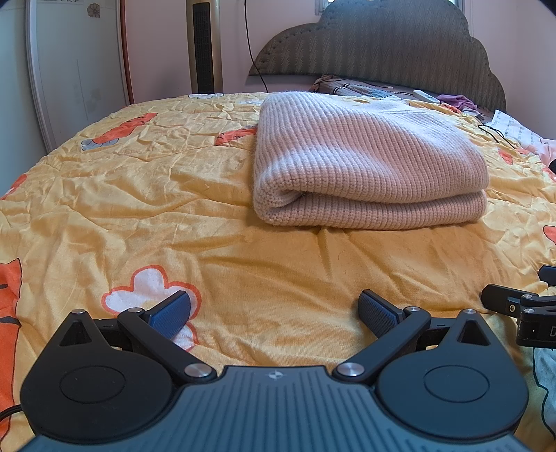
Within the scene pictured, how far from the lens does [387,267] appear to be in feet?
0.578

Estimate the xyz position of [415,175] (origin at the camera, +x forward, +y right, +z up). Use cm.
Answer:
(19.6, 12.0, 4.9)

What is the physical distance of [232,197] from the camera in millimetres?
238

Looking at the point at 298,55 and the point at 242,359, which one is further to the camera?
the point at 298,55

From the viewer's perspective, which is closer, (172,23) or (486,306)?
(486,306)

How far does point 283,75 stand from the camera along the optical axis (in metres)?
1.294

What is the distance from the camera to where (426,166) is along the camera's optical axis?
7.76 inches

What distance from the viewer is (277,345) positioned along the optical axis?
0.444 feet

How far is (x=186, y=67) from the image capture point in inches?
47.69

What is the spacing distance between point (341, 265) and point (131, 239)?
0.170 m

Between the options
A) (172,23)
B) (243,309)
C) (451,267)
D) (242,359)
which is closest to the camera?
(242,359)

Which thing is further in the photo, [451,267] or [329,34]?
[329,34]

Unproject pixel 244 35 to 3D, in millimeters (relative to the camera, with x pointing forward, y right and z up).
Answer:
(1128, -166, 1075)

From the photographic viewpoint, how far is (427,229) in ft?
0.698

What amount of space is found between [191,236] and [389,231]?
164 millimetres

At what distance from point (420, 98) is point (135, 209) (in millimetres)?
1335

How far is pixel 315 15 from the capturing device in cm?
107.5

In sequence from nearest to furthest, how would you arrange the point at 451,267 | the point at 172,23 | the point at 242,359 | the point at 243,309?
the point at 242,359 → the point at 243,309 → the point at 451,267 → the point at 172,23

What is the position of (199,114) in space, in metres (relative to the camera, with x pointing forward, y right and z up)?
(0.477, -0.152, 0.237)

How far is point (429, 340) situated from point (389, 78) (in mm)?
1729

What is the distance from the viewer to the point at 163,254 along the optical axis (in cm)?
18.7

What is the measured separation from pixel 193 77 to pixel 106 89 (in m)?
0.555

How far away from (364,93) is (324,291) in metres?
1.052
